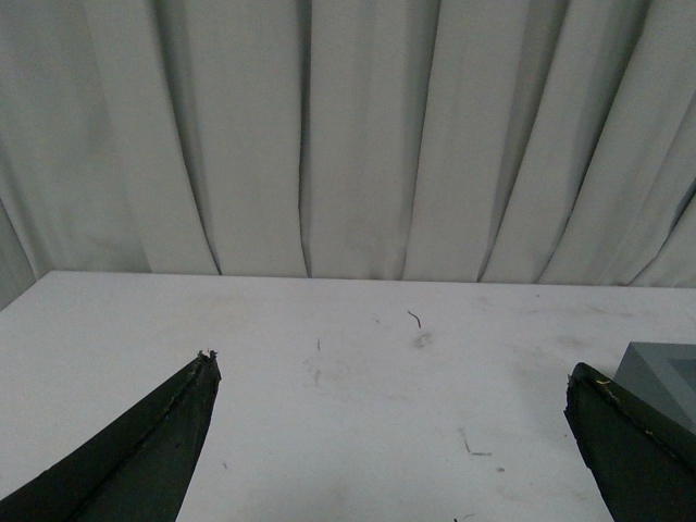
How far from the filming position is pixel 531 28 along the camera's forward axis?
428 millimetres

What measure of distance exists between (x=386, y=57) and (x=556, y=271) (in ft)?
1.238

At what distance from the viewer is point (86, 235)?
1.912 ft

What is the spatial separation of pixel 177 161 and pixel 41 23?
0.580 feet

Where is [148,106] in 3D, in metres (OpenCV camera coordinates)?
(-0.211, -0.171, 0.456)

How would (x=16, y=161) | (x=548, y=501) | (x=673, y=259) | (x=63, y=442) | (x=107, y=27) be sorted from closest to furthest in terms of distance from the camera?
(x=548, y=501) → (x=63, y=442) → (x=107, y=27) → (x=16, y=161) → (x=673, y=259)

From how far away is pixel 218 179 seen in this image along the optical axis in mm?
514

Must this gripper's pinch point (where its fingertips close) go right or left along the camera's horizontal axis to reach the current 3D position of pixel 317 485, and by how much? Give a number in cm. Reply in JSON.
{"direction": "left", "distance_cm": 3.4}

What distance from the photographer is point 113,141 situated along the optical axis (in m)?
0.494

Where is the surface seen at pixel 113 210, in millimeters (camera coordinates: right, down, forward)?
(-302, -73, 556)

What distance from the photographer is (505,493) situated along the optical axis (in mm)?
353

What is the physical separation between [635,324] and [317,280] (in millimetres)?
422

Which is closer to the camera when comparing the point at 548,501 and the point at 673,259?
the point at 548,501

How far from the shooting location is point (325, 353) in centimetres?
48.7

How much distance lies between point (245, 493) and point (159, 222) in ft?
1.154

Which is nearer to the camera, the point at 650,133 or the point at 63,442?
the point at 63,442

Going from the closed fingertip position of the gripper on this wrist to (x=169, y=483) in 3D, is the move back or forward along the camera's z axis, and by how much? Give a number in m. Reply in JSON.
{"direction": "back", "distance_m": 0.021}

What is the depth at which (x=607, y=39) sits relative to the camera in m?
0.431

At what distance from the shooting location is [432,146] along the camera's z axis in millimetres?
485

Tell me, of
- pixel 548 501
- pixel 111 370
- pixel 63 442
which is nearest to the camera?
pixel 548 501

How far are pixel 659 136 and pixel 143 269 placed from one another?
66.9cm

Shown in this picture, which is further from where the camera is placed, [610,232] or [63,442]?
[610,232]

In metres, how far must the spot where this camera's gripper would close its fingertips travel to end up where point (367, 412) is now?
0.338

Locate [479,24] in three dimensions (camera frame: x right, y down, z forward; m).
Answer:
(0.126, -0.233, 0.413)

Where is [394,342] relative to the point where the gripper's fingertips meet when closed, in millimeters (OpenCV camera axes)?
(46, 66, 407)

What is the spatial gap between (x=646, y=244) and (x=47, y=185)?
0.774 m

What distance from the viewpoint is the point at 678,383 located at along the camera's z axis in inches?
13.93
